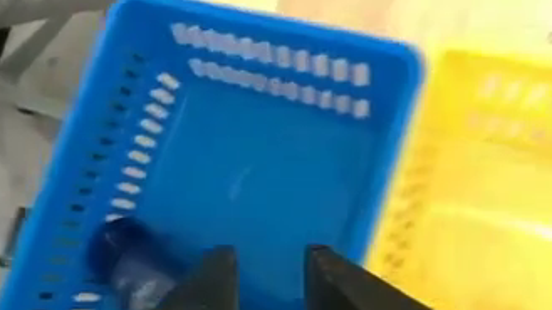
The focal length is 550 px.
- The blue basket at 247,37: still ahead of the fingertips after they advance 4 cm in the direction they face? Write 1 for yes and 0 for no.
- 1
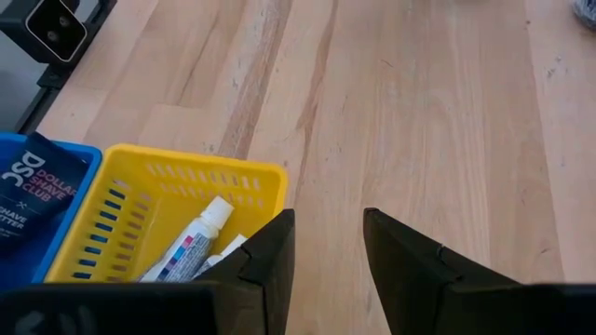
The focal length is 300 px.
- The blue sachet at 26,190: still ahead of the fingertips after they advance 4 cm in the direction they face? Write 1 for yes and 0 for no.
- 1
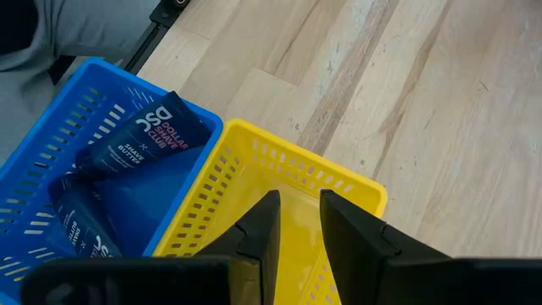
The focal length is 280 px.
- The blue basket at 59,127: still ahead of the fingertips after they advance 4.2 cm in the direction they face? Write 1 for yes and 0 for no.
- 1
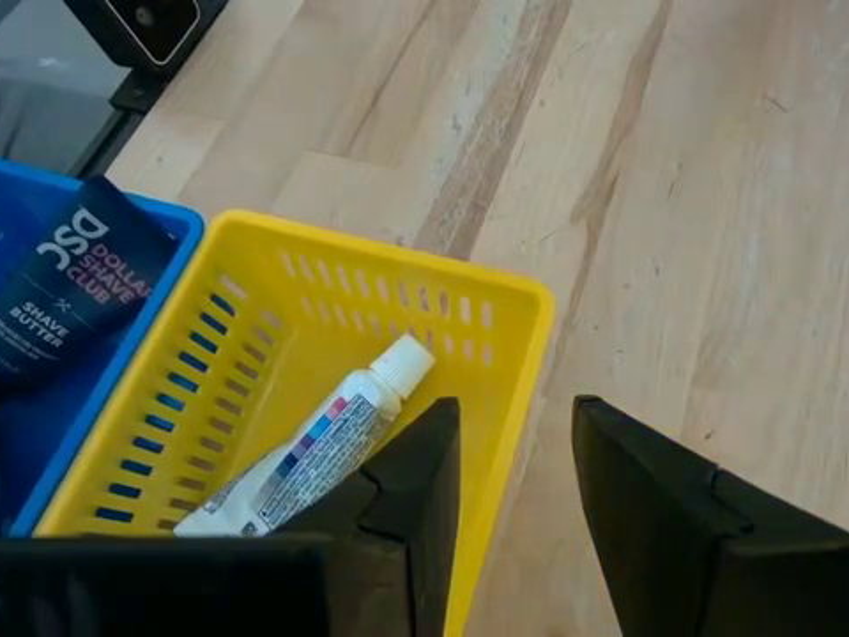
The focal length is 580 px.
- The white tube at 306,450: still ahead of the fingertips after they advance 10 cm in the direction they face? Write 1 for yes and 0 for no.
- 0
